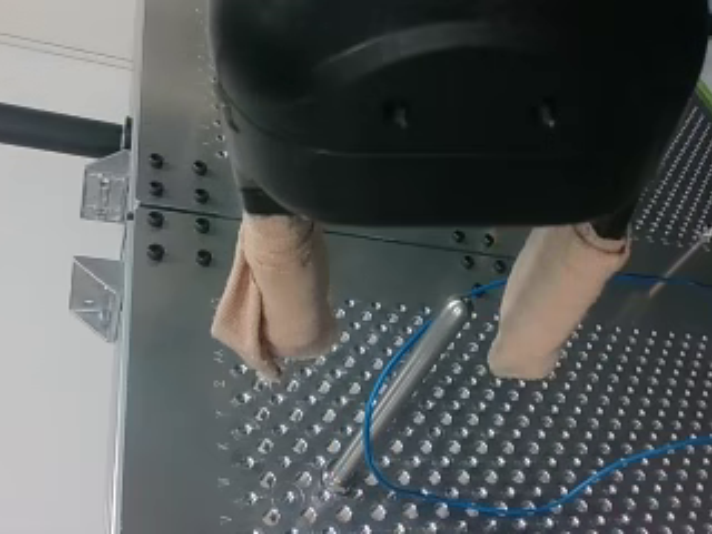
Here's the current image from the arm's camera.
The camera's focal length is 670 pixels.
[request] How far is the post at x=379, y=421 to the spot at pixel x=557, y=368?
[reply] 22.4 centimeters
[request] depth of the spot at pixel x=557, y=368
[reply] 50.0 centimeters
[request] Depth of the post at x=379, y=421 from the viewer?
[reply] 32.5 centimeters
[request] Depth reading at the spot at pixel x=450, y=370?
[reply] 46.2 centimeters
[request] Guess how far the spot at pixel x=699, y=99 is from the lens.
[reply] 102.5 centimeters
[request] What distance separates the spot at pixel x=412, y=281 from the camera?
[reply] 51.0 centimeters
[request] Which of these is closer to the viewer: the spot at pixel x=664, y=301 or the spot at pixel x=470, y=492?
[reply] The spot at pixel x=470, y=492
[request] Depth estimate for the spot at pixel x=706, y=477, please.
[reply] 47.8 centimeters
